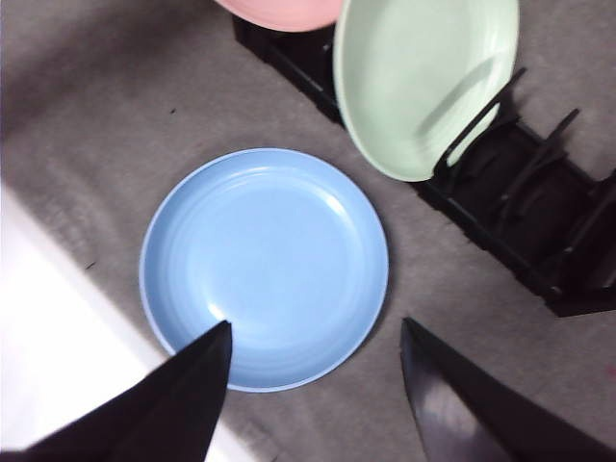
<question>What's farther from the viewpoint: the spot at pixel (107,437) or the blue plate at pixel (265,265)?</question>
<answer>blue plate at pixel (265,265)</answer>
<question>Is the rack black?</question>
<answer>Yes, it's black.</answer>
<question>Depth of the rack at pixel (520,206) from the viewer (centimeters)? Leave out the unit.</question>
<answer>39.0</answer>
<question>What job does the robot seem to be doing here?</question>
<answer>It seems to be placing plates in a black rack.</answer>
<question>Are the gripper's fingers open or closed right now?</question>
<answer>The gripper is open, with a clear gap between its two dark fingers.</answer>
